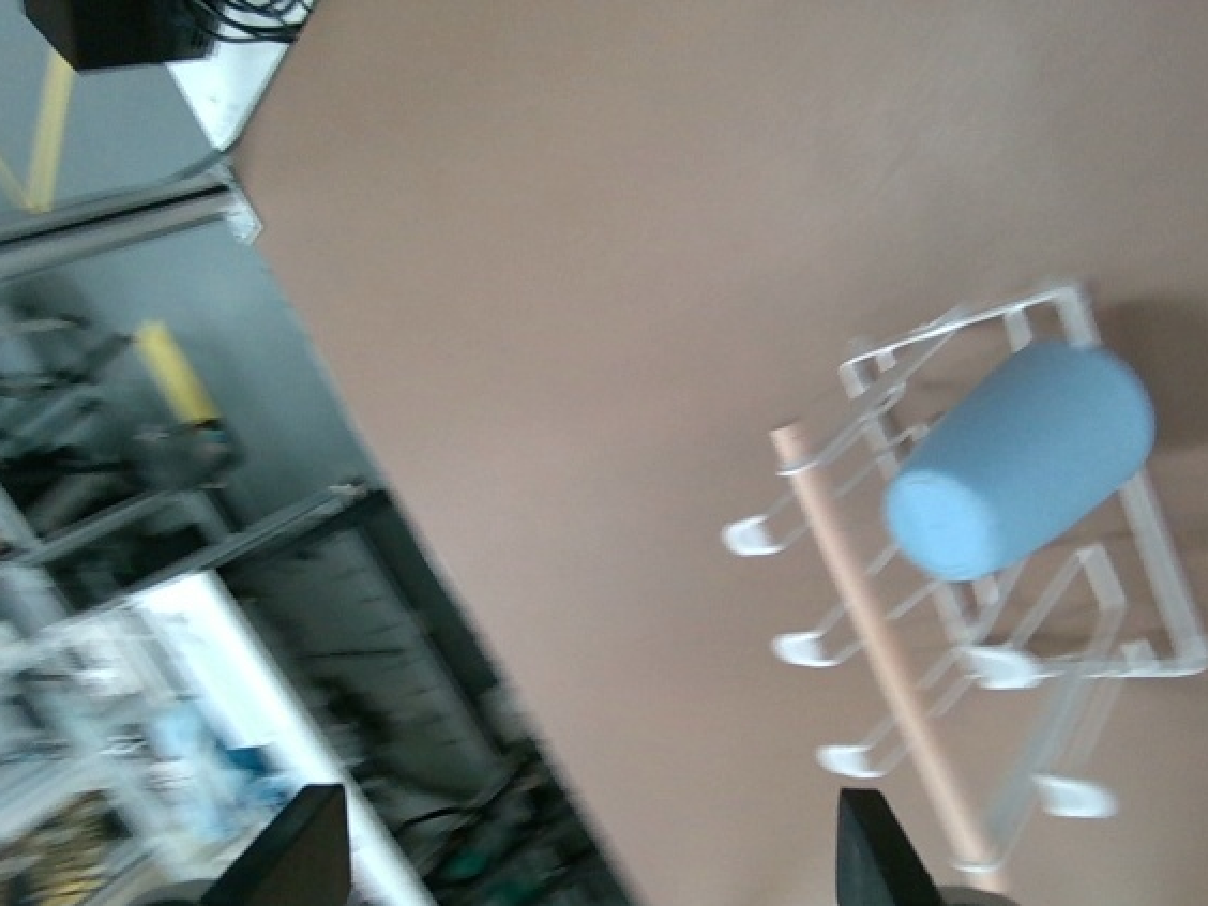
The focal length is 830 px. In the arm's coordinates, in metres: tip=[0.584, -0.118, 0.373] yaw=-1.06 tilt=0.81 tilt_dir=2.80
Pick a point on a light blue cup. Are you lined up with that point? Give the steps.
Light blue cup: at (1020, 461)
Spot straight below the gripper: (1059, 344)
Error right in the picture: about 0.013 m, ignoring height (the point only appears left of the landing spot because of the viewpoint)
Error up in the picture: about -0.019 m
Picture right, in the arm's axes = (cos(yaw), sin(yaw)) = (cos(-1.06), sin(-1.06)) = (0.489, -0.872)
Picture up, in the arm's axes = (-sin(yaw), cos(yaw)) = (0.872, 0.489)
Move = error right * picture right + error up * picture up = 0.013 * (0.489, -0.872) + (-0.019) * (0.872, 0.489) = (-0.010, -0.021) m
New position = tip + move = (0.584, -0.118) + (-0.010, -0.021) = (0.574, -0.139) m
Length of the move = sqrt((-0.010)^2 + (-0.021)^2) = 0.023 m
Lined up (within 0.02 m)? 0.023 >= 0.02, so no
